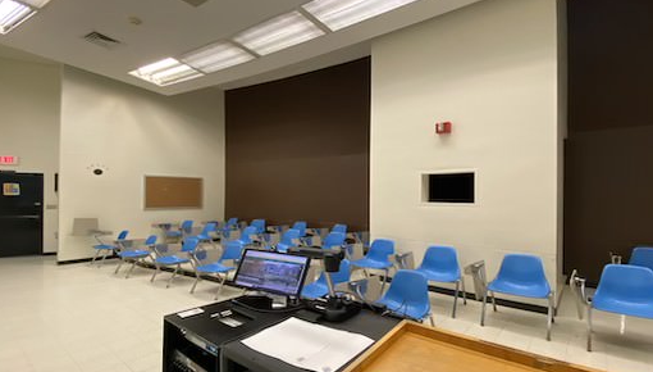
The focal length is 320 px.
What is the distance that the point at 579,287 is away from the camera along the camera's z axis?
3269 millimetres

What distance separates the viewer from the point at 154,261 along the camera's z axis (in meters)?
6.08

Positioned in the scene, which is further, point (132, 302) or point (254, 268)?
point (132, 302)

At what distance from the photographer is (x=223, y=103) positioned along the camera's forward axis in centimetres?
1027

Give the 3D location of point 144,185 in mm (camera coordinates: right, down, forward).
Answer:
(-4591, 1, 8497)

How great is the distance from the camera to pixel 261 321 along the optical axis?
1.69 m

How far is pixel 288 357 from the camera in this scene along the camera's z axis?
128 centimetres

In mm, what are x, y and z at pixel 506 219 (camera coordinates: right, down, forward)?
(2400, 456, 4164)

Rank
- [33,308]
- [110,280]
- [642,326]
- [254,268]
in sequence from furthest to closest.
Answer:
[110,280] → [33,308] → [642,326] → [254,268]

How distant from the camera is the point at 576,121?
193 inches

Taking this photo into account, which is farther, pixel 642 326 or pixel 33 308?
pixel 33 308

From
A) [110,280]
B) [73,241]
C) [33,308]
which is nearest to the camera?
[33,308]

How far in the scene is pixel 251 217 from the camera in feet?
30.5

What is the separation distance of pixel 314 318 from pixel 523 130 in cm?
380

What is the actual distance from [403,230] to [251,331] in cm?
394

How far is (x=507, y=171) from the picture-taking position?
417 cm

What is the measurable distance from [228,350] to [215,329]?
29 cm

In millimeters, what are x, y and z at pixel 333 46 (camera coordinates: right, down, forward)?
(132, -2285, 5432)

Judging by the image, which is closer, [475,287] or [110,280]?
[475,287]

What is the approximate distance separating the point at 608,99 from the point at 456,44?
246cm

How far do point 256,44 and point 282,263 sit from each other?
4744 millimetres

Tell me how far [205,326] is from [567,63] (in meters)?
6.22

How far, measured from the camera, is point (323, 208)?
7.74m
